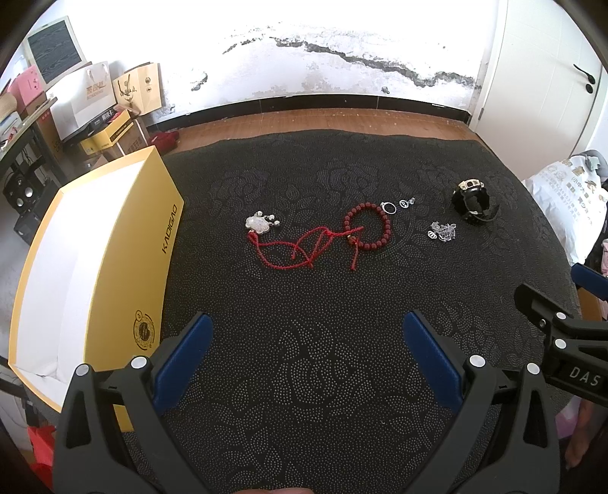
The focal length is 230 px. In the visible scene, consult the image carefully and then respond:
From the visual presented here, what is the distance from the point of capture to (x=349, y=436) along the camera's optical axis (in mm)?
156

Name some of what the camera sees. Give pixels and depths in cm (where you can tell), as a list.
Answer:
- black watch [473,203]: 30.0 cm
- silver pendant [260,224]: 27.9 cm
- dark dotted cloth [304,361]: 19.9 cm
- silver ring [388,207]
- open yellow box [95,266]
- dark red bead bracelet [368,226]

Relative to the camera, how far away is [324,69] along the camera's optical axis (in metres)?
1.134

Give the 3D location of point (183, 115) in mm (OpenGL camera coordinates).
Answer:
(-841, 903, -1272)

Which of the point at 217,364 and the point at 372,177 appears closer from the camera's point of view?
the point at 217,364

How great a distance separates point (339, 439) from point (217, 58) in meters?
1.646

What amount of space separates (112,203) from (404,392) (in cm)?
34.4

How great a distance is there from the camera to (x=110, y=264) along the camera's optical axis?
0.145 metres

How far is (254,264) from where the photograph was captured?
256 millimetres

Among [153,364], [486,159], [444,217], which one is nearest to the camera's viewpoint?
[153,364]

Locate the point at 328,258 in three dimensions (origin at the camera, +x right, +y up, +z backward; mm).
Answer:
(26, -13, -258)

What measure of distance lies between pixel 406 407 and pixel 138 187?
34.3 centimetres

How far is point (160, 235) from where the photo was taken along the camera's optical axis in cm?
23.7

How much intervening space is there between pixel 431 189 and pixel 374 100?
53.64 inches

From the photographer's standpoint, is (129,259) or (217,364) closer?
(129,259)

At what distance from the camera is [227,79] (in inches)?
44.45

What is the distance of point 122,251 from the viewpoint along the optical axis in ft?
0.536

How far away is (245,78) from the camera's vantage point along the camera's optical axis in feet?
3.754
